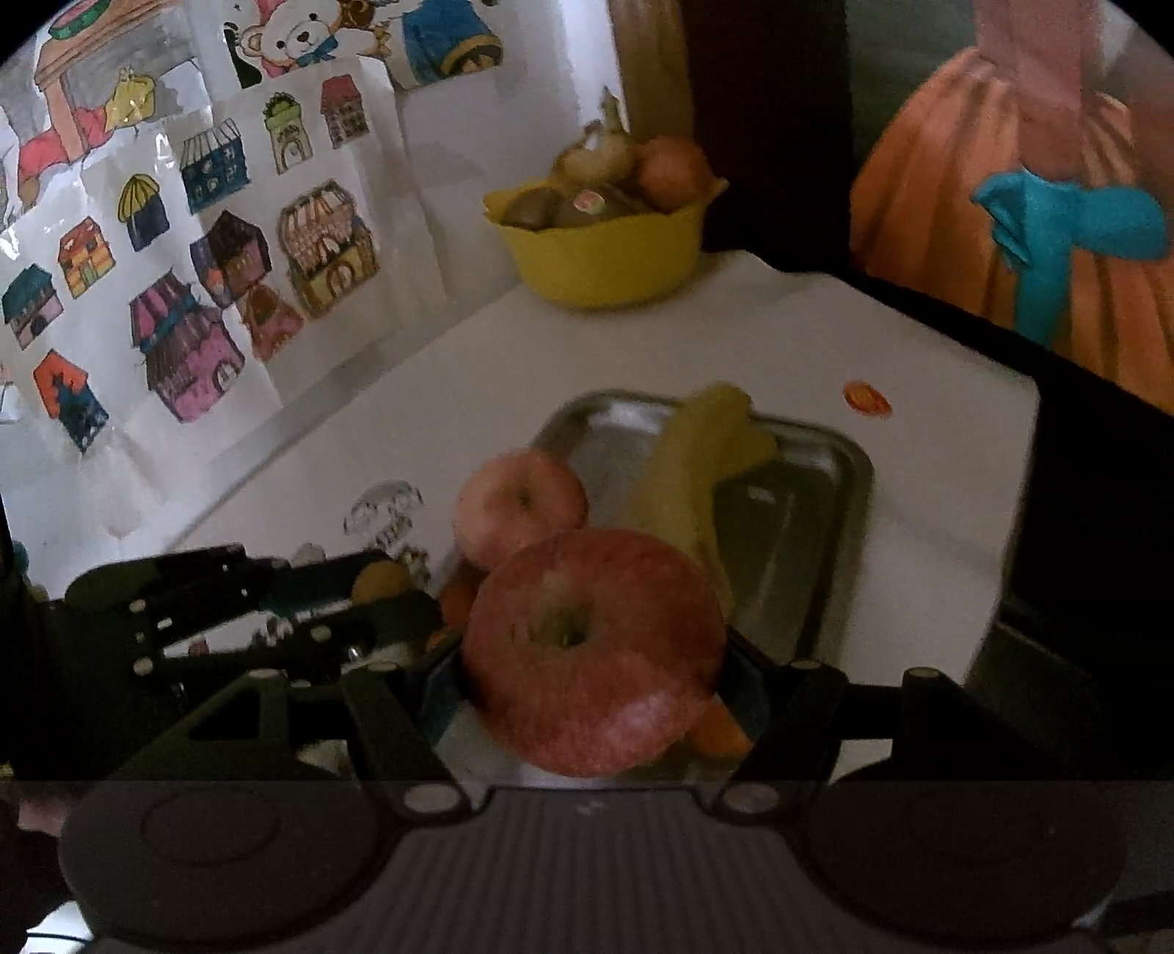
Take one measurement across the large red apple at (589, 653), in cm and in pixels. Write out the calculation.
True size ≈ 5.7 cm
Opposite edges: (472, 692), (719, 610)
Apparent size = √((719 - 472)² + (692 - 610)²) = 260 px
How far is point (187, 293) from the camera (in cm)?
28.8
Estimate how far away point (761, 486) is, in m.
0.318
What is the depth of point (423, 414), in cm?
42.2
